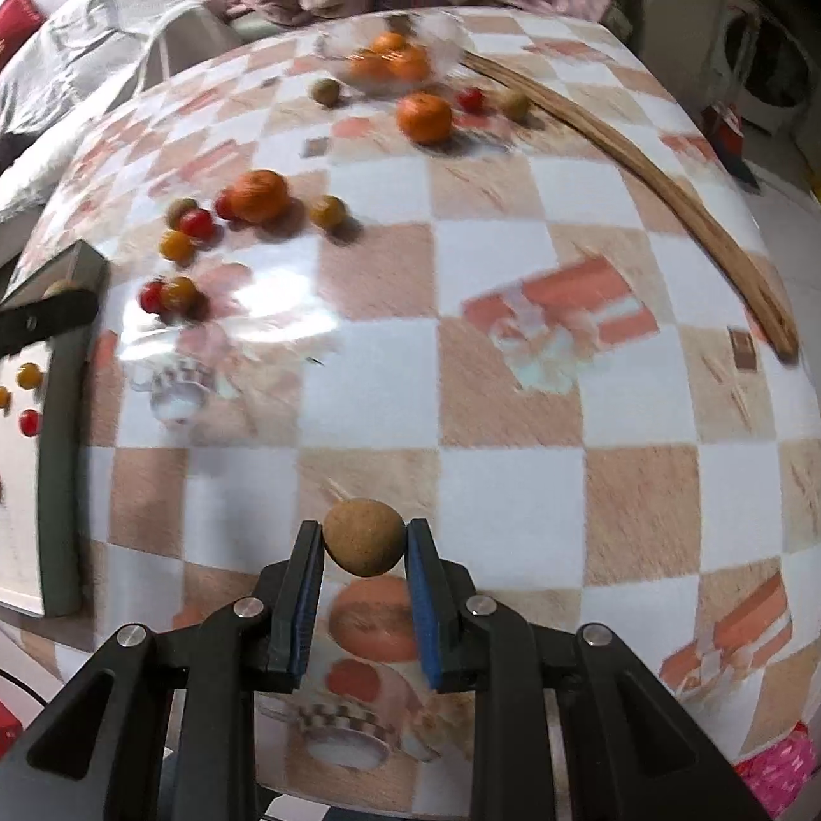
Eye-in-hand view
is the tan round fruit near (362, 533) farther from the camera than the red tomato near (472, 107) or closer? select one please
a) farther b) closer
b)
For grasp planning: is the width of the tan round fruit near (362, 533) more than 60 millimetres?
a) No b) Yes
a)
To put the red tomato near (472, 107) at the tan round fruit near (362, 533), which way in the frame must it move? Select up or down.
a) down b) up
a)
